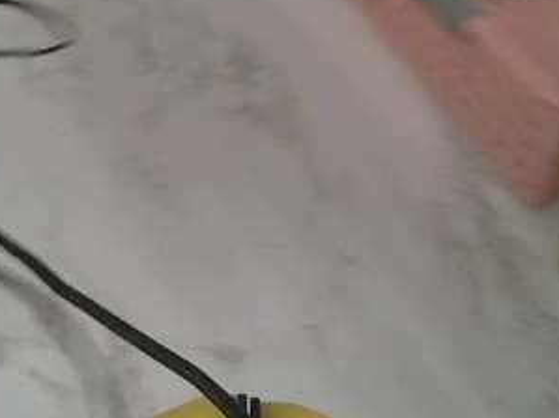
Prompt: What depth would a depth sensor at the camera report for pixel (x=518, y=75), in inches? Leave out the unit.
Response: 11.7

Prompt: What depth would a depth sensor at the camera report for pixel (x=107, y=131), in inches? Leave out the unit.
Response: 15.3

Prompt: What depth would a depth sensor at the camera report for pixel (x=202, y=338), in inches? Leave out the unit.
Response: 12.7

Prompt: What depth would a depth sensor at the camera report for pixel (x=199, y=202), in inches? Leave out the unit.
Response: 14.3

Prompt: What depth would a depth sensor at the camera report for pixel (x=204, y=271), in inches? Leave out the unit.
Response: 13.4

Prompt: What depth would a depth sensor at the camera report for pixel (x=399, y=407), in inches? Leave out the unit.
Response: 12.0

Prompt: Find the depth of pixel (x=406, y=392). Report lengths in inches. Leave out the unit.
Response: 12.2

